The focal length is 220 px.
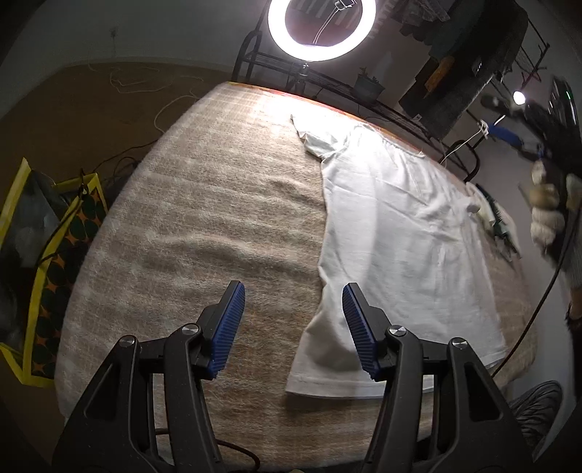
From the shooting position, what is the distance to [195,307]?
6.59 inches

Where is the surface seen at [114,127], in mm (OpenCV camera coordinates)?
(-703, -405, 606)

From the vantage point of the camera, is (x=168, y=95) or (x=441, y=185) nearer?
(x=441, y=185)

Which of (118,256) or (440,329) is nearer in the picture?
(118,256)

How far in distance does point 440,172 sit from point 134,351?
694mm

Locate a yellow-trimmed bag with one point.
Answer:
(47, 254)

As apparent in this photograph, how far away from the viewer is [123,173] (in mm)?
531

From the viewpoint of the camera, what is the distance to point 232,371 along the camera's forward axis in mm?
148

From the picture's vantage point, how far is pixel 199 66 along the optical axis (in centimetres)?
108.0

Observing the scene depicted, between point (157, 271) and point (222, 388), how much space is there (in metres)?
0.114

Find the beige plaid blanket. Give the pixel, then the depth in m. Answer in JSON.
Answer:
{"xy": [203, 225], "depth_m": 0.212}

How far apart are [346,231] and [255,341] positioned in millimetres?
160

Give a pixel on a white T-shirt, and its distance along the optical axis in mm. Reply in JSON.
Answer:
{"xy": [396, 233], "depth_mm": 285}

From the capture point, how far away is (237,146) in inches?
11.49

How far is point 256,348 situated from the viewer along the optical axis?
6.47 inches

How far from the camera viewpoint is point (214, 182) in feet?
0.806

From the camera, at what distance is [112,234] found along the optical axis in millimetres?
174

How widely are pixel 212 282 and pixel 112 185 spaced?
1.925 feet

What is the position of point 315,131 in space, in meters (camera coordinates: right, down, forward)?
(0.043, -0.176, 0.373)

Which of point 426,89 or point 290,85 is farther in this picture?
point 426,89
